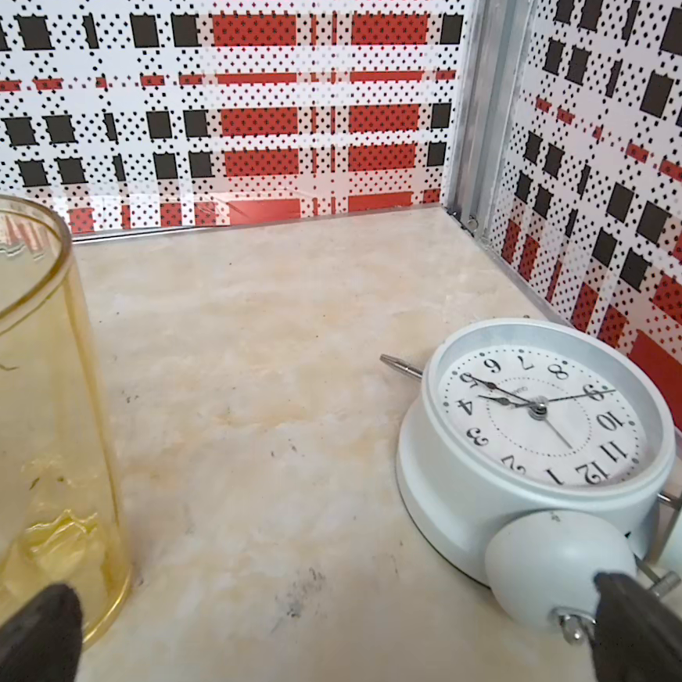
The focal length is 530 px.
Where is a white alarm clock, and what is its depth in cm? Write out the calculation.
Pixel: (536, 436)
Edges: (463, 571), (650, 380)
Size in pixels = sqrt((650 - 463)^2 + (571 - 380)^2) = 267 px
Real size: about 11.4 cm
Distance from the camera = focal length * real size / size in pixels = 530 * 11.4 / 267 = 22.6 cm
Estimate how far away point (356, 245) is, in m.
0.444
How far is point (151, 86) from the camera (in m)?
0.438
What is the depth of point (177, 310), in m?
0.368
